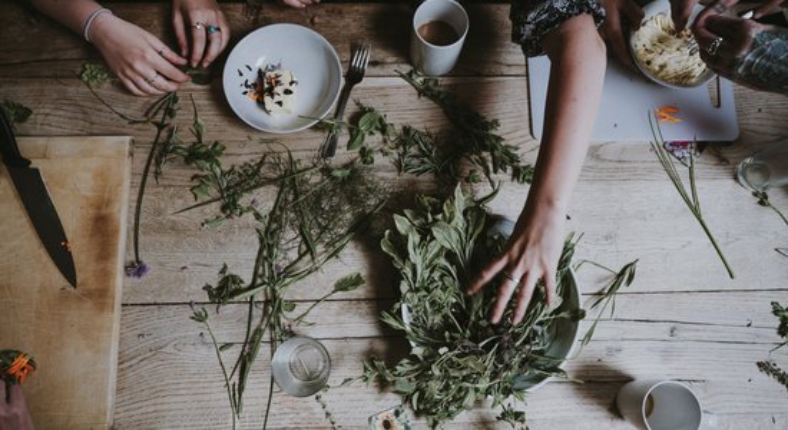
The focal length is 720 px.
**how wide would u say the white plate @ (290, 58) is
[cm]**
I'd say 19 cm.

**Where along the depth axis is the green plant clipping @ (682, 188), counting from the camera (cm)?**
116 cm or so.

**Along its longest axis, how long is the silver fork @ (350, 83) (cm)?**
I'd put the silver fork @ (350, 83) at 19 cm.

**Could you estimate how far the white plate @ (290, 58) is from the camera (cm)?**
115 cm.

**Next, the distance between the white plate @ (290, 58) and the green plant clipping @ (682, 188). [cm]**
Around 66 cm, point to point.

